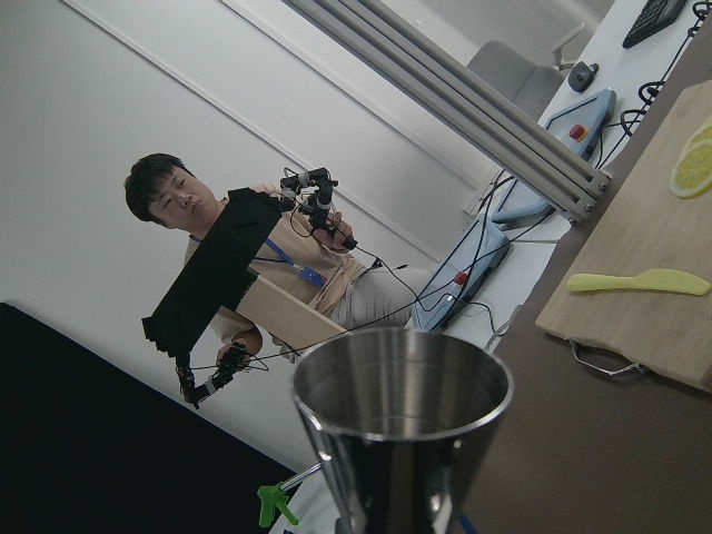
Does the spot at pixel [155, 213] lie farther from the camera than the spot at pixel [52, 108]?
no

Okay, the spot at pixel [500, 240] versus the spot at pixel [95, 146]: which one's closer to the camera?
the spot at pixel [500, 240]

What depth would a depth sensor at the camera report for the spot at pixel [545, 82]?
7.2 ft

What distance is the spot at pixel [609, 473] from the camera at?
1.3 ft

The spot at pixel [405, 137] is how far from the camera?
8.6 ft

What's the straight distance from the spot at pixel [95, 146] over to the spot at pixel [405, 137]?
4.8 ft

